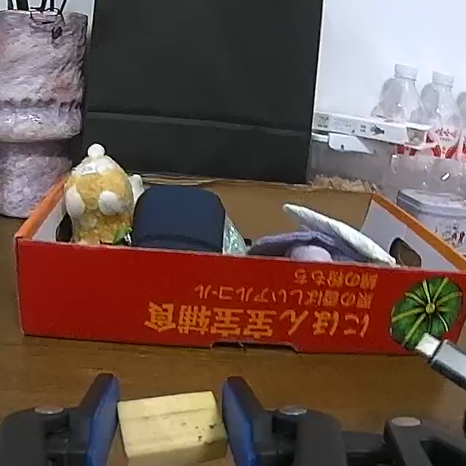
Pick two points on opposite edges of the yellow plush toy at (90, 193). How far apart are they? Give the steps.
Physical size ≈ 5.7 cm
Endpoints: (66, 186), (133, 207)
Apparent size = √((133 - 66)² + (207 - 186)²) = 70 px
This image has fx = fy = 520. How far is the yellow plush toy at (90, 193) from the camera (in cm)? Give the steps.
Depth = focal length × physical size / apparent size = 520 × 5.7 / 70 = 42.3 cm
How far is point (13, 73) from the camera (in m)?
0.512
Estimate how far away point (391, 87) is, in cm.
63.0
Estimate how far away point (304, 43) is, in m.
0.513
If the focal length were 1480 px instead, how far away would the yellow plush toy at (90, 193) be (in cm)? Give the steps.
Depth = focal length × physical size / apparent size = 1480 × 5.7 / 70 = 120.5 cm
